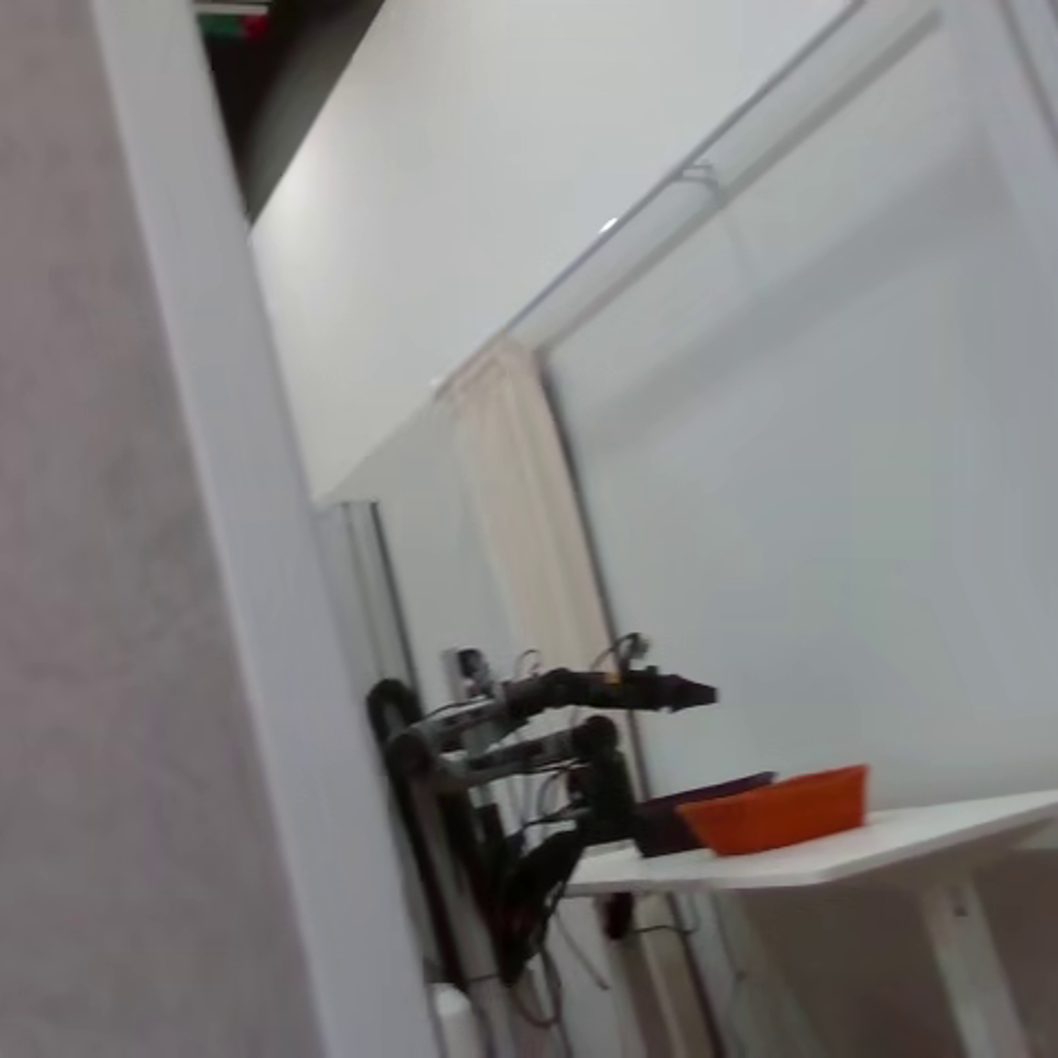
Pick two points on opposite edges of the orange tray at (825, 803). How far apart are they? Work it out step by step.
Real size: about 25.2 cm
Opposite edges: (697, 834), (864, 794)
Size in the image = sqrt((864 - 697)^2 + (834 - 794)^2) = 172 px
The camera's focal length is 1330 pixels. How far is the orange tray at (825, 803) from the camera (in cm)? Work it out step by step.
Depth = focal length * real size / size in the image = 1330 * 25.2 / 172 = 194.9 cm
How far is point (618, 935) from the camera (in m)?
2.637
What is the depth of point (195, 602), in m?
0.692
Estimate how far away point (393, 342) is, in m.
3.375
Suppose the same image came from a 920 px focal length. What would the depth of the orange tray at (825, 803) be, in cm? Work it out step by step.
Depth = focal length * real size / size in the image = 920 * 25.2 / 172 = 134.8 cm
